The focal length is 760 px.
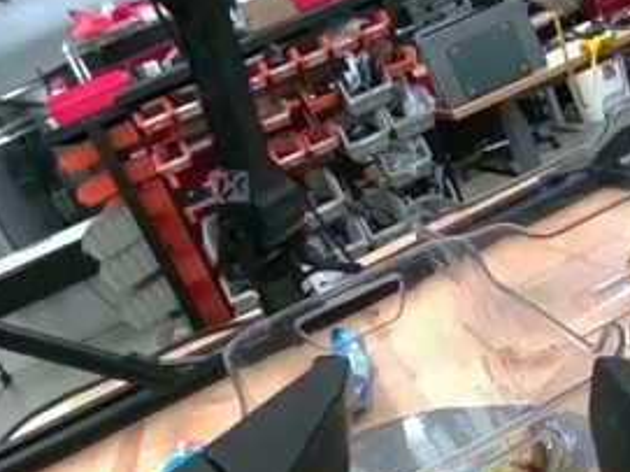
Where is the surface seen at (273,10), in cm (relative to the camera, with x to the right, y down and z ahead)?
(-11.4, -66.6, 226.9)

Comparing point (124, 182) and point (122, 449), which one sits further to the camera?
point (124, 182)

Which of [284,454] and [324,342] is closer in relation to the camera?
[284,454]

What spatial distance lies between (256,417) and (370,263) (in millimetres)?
772

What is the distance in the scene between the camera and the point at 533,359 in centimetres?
51.3

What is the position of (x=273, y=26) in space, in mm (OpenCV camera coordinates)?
(-113, -612, 2246)

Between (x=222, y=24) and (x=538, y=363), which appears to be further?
(x=222, y=24)

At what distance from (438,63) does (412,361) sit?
6.045 feet

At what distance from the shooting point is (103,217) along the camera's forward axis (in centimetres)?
280.0

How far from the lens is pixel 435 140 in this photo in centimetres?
242.6

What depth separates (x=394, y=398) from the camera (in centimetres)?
55.5

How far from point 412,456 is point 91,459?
37.8 cm

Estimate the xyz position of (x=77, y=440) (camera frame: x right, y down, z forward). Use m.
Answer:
(-0.229, 0.201, 0.758)

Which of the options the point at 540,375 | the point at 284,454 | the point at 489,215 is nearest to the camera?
the point at 284,454

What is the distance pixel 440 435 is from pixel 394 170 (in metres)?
1.93

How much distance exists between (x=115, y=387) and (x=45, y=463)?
0.343 ft

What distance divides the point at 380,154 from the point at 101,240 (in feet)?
3.65

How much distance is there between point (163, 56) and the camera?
2.56 metres

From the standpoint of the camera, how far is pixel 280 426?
0.08m

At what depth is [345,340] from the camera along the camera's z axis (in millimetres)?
641

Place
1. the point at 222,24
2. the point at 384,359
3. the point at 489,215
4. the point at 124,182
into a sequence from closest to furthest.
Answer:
the point at 384,359 < the point at 222,24 < the point at 489,215 < the point at 124,182

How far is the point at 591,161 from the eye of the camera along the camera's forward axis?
0.79 metres

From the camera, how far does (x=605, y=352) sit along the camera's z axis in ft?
1.57
